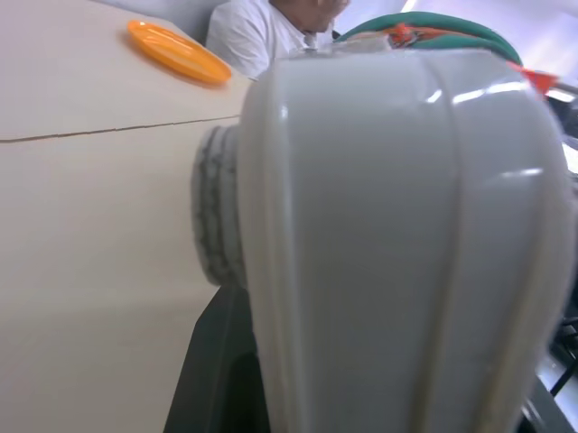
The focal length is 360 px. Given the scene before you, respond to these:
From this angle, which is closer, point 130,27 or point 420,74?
point 420,74

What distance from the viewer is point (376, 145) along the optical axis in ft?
0.186

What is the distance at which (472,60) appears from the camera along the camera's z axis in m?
0.061

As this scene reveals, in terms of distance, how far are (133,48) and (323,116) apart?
0.523 meters

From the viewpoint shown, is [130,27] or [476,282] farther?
[130,27]

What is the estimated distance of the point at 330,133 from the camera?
0.057 metres

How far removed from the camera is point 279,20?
0.955 meters

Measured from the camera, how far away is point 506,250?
0.055 meters

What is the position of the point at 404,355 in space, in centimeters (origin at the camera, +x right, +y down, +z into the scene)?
(2.0, 2.4, 6.1)

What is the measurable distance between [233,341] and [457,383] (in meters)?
0.040

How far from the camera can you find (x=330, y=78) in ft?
0.202

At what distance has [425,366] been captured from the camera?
61mm

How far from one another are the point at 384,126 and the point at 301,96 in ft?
0.048

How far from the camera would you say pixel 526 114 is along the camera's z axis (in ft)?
0.187

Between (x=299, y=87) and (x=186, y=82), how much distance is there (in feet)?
1.590

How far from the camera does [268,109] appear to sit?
0.190ft

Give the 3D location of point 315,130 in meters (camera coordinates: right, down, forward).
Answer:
(0.004, -0.014, 0.057)

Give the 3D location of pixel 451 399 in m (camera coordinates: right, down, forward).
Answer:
(0.029, 0.033, 0.063)

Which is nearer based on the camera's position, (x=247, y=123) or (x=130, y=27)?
(x=247, y=123)

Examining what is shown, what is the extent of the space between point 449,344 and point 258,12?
1027mm
